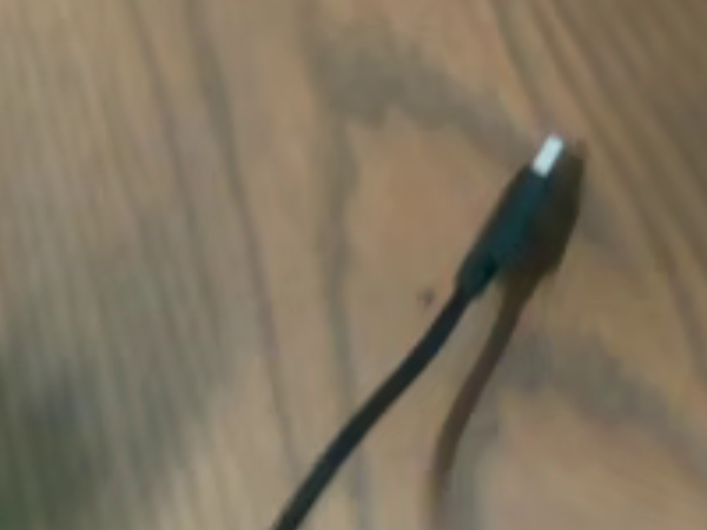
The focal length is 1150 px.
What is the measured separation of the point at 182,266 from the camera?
299 mm

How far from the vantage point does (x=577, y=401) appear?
25.2 centimetres

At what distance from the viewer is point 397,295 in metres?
0.28

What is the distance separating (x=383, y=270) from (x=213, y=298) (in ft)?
0.15

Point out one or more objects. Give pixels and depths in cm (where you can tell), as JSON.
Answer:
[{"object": "plug", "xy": [535, 199], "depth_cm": 27.7}, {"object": "black cable", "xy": [348, 432]}]

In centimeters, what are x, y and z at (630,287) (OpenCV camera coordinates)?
(6.2, 0.5, 26.0)

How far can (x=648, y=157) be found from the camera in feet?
0.90

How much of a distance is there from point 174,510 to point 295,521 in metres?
0.03

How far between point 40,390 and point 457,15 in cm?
14.9

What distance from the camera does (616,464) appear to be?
24.3 centimetres

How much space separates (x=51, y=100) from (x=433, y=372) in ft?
0.50

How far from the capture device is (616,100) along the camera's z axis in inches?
11.19

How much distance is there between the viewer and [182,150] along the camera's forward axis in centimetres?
31.8

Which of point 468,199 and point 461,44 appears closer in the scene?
point 468,199

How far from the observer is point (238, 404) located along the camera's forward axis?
27.6 cm

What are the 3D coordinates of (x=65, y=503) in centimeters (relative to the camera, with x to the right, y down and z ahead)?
(-6.9, 5.7, 27.7)
